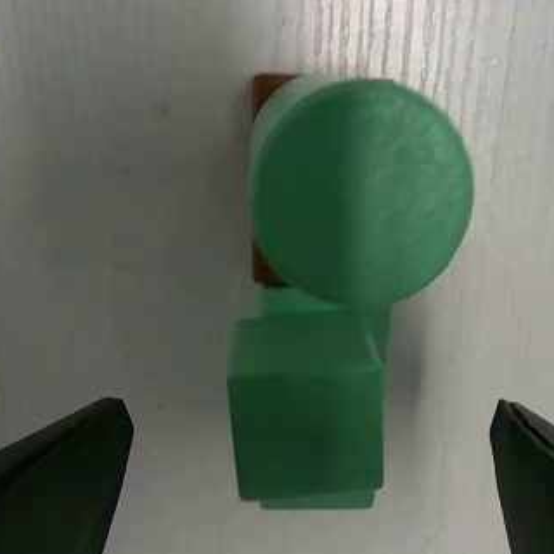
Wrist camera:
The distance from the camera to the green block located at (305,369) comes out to 128 mm.
